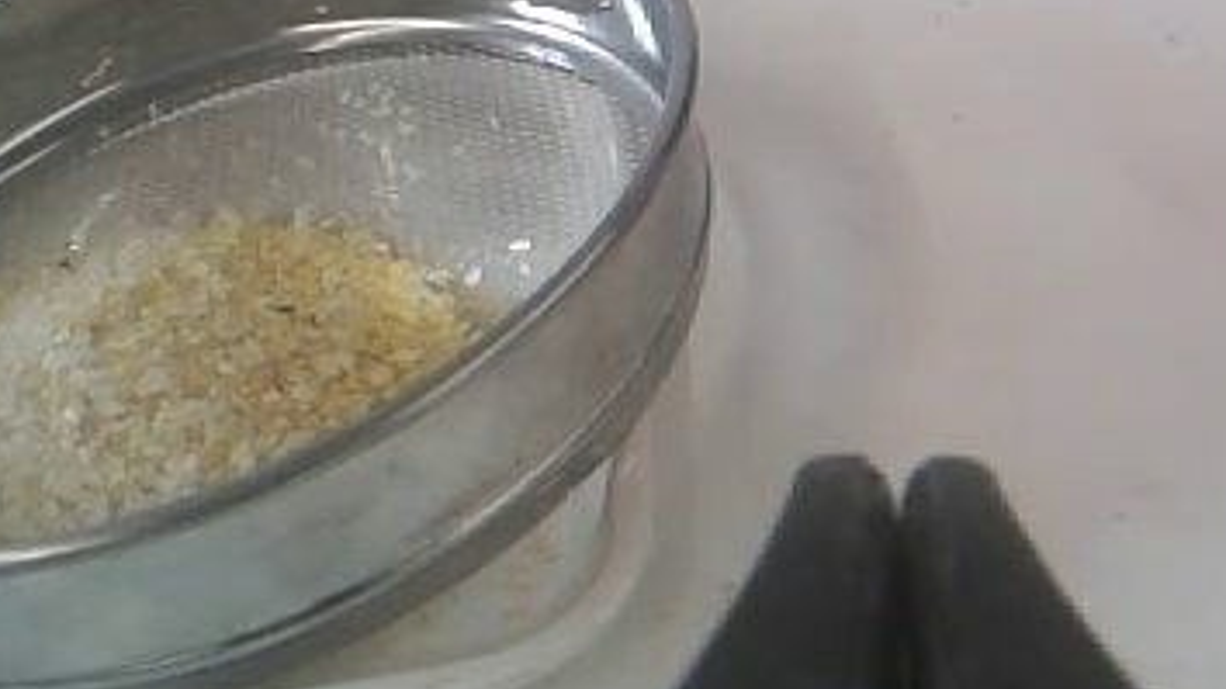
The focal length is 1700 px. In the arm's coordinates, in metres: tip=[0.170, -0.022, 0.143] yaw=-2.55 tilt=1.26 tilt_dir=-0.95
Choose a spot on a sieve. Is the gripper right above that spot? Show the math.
Sieve: pixel (212, 285)
Spot straight below the gripper: below the picture
Gap right in the picture ≈ -0.149 m
Gap up in the picture ≈ 0.196 m
Picture right, in the arm's axes = (cos(yaw), sin(yaw)) = (cos(-2.55), sin(-2.55)) = (-0.830, -0.558)
Picture up, in the arm's axes = (-sin(yaw), cos(yaw)) = (0.558, -0.830)
Move = gap right * picture right + gap up * picture up = -0.149 * (-0.830, -0.558) + 0.196 * (0.558, -0.830) = (0.233, -0.080) m
New position = tip + move = (0.170, -0.022) + (0.233, -0.080) = (0.403, -0.102) m
Distance to move = sqrt(0.233^2 + (-0.080)^2) = 0.246 m
Lined up (within 0.02 m)? 0.246 >= 0.02, so no
